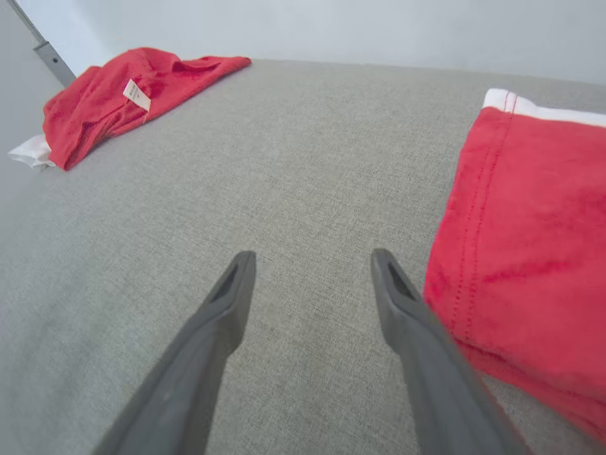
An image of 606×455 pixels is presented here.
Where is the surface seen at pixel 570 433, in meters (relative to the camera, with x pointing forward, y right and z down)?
(0.108, 0.109, 0.084)

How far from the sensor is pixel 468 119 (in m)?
0.24

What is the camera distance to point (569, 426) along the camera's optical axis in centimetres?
10.9

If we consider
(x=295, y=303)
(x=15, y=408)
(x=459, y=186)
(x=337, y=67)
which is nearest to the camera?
(x=459, y=186)

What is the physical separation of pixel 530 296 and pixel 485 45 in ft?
1.46

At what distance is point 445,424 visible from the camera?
56mm

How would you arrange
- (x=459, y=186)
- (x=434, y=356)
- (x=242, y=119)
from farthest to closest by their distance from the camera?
1. (x=242, y=119)
2. (x=459, y=186)
3. (x=434, y=356)

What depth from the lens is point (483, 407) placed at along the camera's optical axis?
0.182 feet

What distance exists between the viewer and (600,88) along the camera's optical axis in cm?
24.6

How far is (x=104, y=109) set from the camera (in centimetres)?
40.5

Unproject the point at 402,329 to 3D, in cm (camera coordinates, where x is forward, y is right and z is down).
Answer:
(8.0, 2.7, 2.8)

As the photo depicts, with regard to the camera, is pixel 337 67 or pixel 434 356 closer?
pixel 434 356

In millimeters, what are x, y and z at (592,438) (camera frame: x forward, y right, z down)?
(105, 117, 85)

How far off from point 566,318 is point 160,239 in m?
0.25

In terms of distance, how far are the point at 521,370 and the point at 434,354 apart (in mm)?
61

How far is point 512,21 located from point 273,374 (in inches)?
19.45

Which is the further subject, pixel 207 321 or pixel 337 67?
pixel 337 67

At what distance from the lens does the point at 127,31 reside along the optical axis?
2.692 ft

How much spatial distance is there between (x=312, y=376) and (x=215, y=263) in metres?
0.10

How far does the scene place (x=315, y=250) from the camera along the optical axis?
0.20m

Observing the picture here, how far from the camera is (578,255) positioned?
113mm

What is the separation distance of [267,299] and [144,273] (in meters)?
0.11

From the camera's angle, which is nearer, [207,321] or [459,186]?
[207,321]
